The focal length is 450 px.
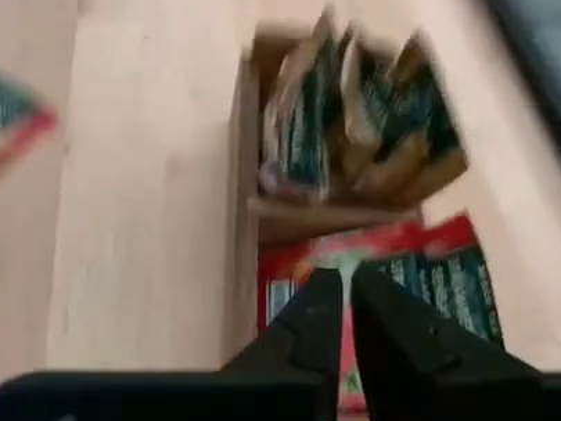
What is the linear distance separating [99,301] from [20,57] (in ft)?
0.474

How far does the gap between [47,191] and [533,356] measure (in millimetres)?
243

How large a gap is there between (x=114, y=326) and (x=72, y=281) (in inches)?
1.03

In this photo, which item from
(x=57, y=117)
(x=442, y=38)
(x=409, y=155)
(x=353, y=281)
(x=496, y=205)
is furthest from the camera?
(x=442, y=38)

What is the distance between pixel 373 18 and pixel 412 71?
0.160m

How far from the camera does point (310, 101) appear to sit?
0.169 metres

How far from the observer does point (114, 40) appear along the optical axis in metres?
0.260

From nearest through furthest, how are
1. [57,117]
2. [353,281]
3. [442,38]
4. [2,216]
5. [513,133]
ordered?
1. [353,281]
2. [2,216]
3. [57,117]
4. [513,133]
5. [442,38]

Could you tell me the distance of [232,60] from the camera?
27.1 centimetres

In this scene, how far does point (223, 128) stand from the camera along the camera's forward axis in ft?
0.803

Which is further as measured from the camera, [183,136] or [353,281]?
[183,136]

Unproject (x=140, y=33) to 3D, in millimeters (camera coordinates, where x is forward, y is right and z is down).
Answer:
(267, -83, -105)

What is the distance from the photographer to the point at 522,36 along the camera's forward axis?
329mm

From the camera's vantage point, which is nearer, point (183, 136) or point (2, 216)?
point (2, 216)

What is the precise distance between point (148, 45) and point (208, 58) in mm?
35

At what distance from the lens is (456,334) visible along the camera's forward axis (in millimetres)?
67

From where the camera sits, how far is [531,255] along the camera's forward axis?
24.3cm

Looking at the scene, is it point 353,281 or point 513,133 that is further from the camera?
point 513,133

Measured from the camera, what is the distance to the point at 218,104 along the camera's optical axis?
252mm

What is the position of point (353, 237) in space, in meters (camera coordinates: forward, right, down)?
(0.173, 0.029, 0.010)

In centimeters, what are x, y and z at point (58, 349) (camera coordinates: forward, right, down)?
(17.7, -8.5, 5.4)

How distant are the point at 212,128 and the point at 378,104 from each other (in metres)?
0.104

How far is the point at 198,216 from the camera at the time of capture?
0.711 ft
